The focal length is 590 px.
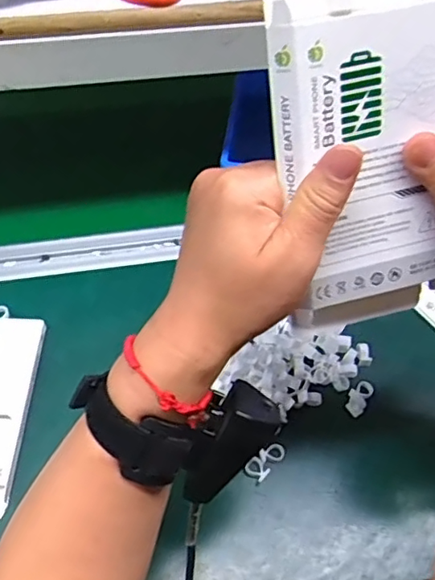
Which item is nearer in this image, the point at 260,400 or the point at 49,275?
the point at 260,400

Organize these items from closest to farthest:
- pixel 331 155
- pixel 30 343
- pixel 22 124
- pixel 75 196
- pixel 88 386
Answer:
pixel 331 155 → pixel 88 386 → pixel 30 343 → pixel 22 124 → pixel 75 196

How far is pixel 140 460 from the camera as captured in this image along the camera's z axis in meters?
0.294

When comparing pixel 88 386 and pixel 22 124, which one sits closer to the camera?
pixel 88 386

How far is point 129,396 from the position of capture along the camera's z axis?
0.951 feet

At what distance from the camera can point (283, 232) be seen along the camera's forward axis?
0.258 m

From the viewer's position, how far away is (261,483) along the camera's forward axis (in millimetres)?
445

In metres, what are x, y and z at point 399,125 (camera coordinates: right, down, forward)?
(0.082, -0.074, 0.264)

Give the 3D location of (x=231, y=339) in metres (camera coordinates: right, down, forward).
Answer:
(0.007, 0.023, 0.275)

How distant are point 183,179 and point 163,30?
0.310m

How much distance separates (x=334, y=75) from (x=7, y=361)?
1.145 ft

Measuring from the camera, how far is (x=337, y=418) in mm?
475

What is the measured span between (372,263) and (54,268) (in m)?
0.341

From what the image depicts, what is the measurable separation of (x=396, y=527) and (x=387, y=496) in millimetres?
22

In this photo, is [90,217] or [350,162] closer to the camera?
[350,162]

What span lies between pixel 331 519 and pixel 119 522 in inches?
7.64

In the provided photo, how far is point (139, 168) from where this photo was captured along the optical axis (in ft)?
2.329

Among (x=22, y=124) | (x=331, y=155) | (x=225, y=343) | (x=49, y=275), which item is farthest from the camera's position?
(x=22, y=124)

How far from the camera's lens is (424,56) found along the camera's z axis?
25.4cm

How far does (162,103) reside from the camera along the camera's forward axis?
61.3 centimetres

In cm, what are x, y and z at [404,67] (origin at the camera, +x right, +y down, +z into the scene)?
(8.2, -9.7, 25.4)

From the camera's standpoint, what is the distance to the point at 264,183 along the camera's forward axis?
26.6 cm

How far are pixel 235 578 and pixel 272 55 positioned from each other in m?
0.343
